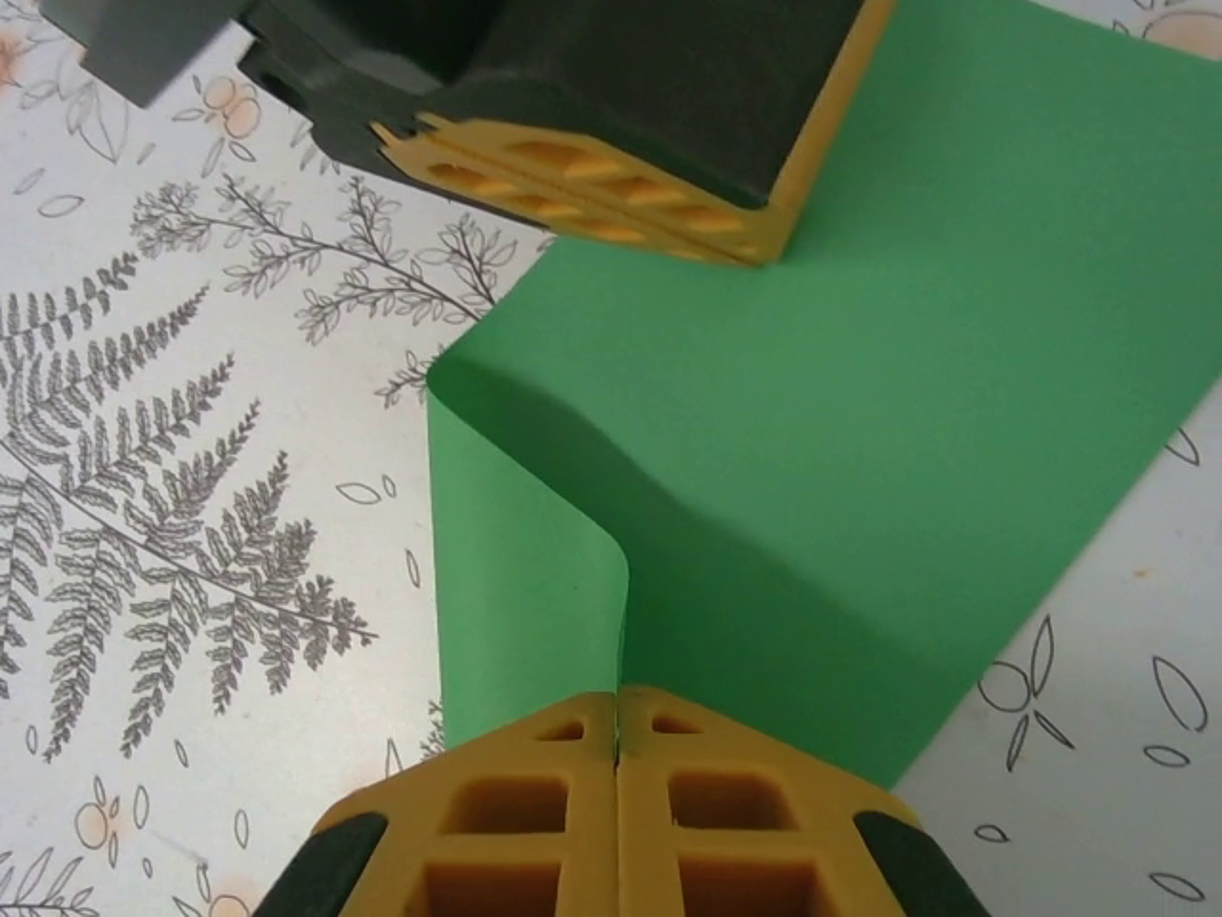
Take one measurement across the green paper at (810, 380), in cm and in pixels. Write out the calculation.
True size ≈ 8.0 cm
Edge pixels: (652, 254), (1057, 577)
Apparent size = √((1057 − 652)² + (577 − 254)²) = 518 px
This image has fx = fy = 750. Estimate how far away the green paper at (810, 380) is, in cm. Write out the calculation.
Distance from the camera = focal length × true size ÷ apparent size = 750 × 8.0 ÷ 518 = 11.6 cm
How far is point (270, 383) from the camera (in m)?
0.147
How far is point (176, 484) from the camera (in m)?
0.147
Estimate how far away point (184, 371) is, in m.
0.153
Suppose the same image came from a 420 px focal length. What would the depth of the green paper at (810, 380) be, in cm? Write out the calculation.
Distance from the camera = focal length × true size ÷ apparent size = 420 × 8.0 ÷ 518 = 6.5 cm
